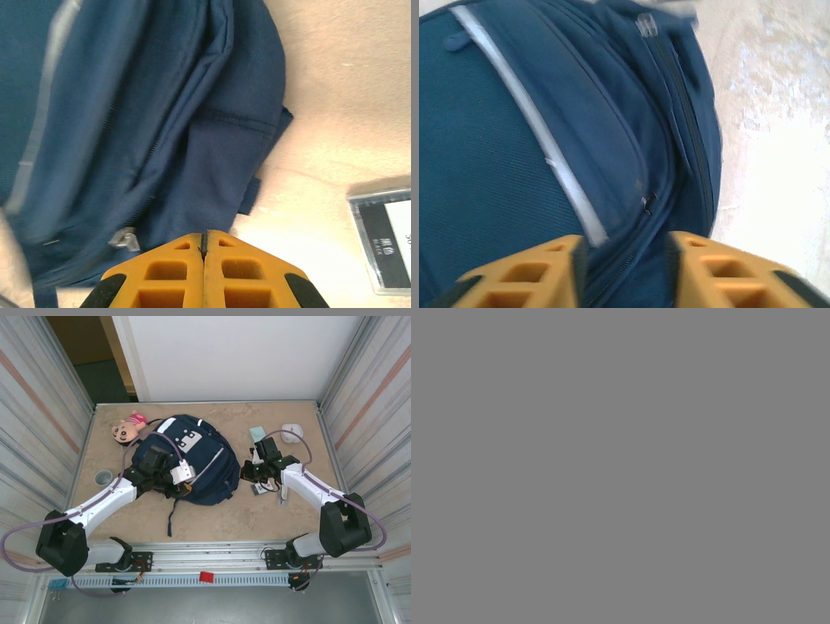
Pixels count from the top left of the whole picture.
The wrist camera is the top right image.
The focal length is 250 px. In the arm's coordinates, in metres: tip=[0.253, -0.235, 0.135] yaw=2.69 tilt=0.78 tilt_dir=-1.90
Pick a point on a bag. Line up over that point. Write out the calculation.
Bag: at (547, 141)
Spot straight below the gripper: (635, 240)
Error right in the image ~ -0.058 m
Error up in the image ~ 0.063 m
Image right, in the arm's axes = (cos(yaw), sin(yaw)) = (cos(2.69), sin(2.69)) = (-0.900, 0.436)
Image up, in the arm's axes = (-sin(yaw), cos(yaw)) = (-0.436, -0.900)
Move = error right * image right + error up * image up = -0.058 * (-0.900, 0.436) + 0.063 * (-0.436, -0.900) = (0.025, -0.082) m
Target = tip + move = (0.253, -0.235) + (0.025, -0.082) = (0.278, -0.317) m
Length of the move = sqrt(0.025**2 + (-0.082)**2) = 0.086 m
Lined up before the move (within 0.02 m)? 0.086 >= 0.02, so no
